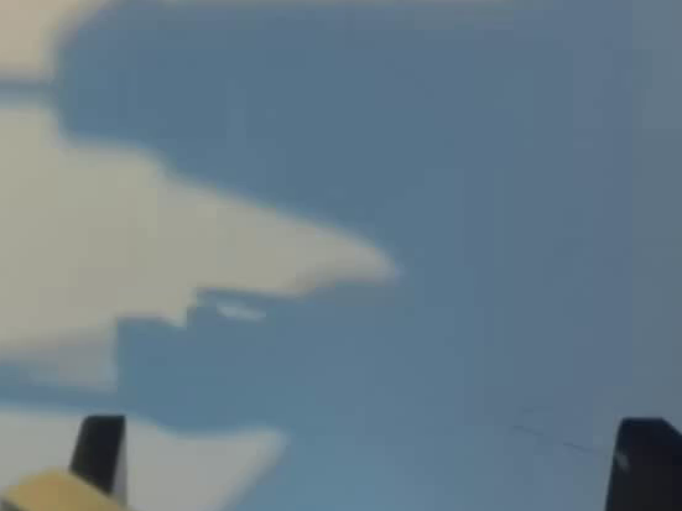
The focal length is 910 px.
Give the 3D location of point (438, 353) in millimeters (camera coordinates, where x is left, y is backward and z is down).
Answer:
(-28, -274, 29)

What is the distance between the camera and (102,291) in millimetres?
251

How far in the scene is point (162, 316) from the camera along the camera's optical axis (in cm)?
25.7

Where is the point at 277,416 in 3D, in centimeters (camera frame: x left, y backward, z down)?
(1.9, -27.5, 4.9)

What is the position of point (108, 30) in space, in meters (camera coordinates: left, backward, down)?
(0.058, -0.224, -0.056)

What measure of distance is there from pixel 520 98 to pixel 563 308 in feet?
0.211

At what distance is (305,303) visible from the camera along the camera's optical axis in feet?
0.857

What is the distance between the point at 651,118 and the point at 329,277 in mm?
92

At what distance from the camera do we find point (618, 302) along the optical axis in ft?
0.901

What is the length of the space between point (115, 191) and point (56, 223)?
0.019 m

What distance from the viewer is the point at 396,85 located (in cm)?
24.0

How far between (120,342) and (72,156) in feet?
0.187

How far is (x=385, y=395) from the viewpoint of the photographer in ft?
0.910

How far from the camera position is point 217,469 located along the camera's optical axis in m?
0.280

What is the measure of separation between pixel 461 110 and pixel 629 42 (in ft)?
0.142

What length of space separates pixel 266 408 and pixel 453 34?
4.66 inches

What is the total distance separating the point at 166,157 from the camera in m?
0.239

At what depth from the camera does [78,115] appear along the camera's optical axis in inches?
9.09
